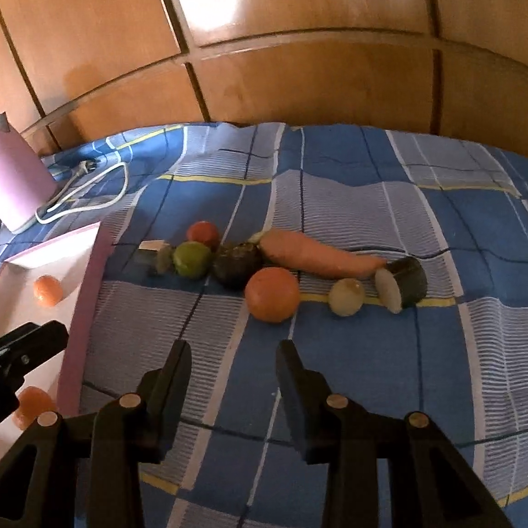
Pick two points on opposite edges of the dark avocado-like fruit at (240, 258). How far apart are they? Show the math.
True span ≈ 4.4 cm
Endpoints: (218, 282), (255, 242)
Apparent span = sqrt((255 - 218)^2 + (282 - 242)^2) = 54 px
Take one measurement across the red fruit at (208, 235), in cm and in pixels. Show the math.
True span ≈ 3.2 cm
Endpoints: (189, 227), (220, 240)
Apparent span = sqrt((220 - 189)^2 + (240 - 227)^2) = 34 px
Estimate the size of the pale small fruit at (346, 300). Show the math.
True span ≈ 2.6 cm
Endpoints: (346, 278), (346, 316)
Apparent span = 316 - 278 = 38 px
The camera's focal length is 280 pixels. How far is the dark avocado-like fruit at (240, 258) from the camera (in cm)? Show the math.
Depth = focal length * true span / apparent span = 280 * 4.4 / 54 = 22.8 cm
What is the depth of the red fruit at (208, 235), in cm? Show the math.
Depth = focal length * true span / apparent span = 280 * 3.2 / 34 = 26.4 cm
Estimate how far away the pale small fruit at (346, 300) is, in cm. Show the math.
Depth = focal length * true span / apparent span = 280 * 2.6 / 38 = 19.2 cm
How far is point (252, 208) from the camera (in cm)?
29.5
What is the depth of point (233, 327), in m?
0.203
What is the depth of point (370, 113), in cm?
35.2
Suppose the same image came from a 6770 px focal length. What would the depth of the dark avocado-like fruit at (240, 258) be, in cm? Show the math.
Depth = focal length * true span / apparent span = 6770 * 4.4 / 54 = 551.6 cm
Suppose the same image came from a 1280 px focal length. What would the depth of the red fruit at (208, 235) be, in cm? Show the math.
Depth = focal length * true span / apparent span = 1280 * 3.2 / 34 = 120.5 cm
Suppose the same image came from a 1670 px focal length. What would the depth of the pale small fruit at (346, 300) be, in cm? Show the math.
Depth = focal length * true span / apparent span = 1670 * 2.6 / 38 = 114.3 cm
